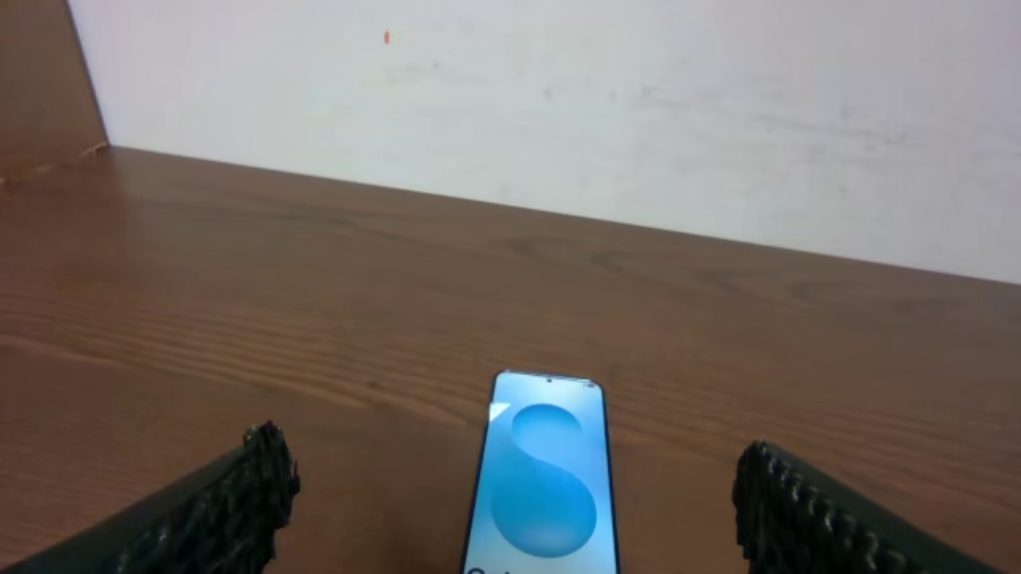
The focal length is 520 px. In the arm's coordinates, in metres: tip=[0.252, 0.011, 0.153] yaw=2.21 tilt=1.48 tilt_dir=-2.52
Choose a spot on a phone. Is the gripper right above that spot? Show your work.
Phone: pixel (540, 526)
Spot straight below the gripper: below the picture
Gap right in the picture ≈ 0.033 m
Gap up in the picture ≈ 0.096 m
Picture right, in the arm's axes = (cos(yaw), sin(yaw)) = (cos(2.21), sin(2.21)) = (-0.597, 0.803)
Picture up, in the arm's axes = (-sin(yaw), cos(yaw)) = (-0.803, -0.597)
Move = gap right · picture right + gap up · picture up = 0.033 · (-0.597, 0.803) + 0.096 · (-0.803, -0.597) = (-0.097, -0.031) m
Target = tip + move = (0.252, 0.011) + (-0.097, -0.031) = (0.155, -0.020) m
Length of the move = √((-0.097)² + (-0.031)²) = 0.102 m
Lined up (within 0.02 m)? 0.102 ≥ 0.02, so no
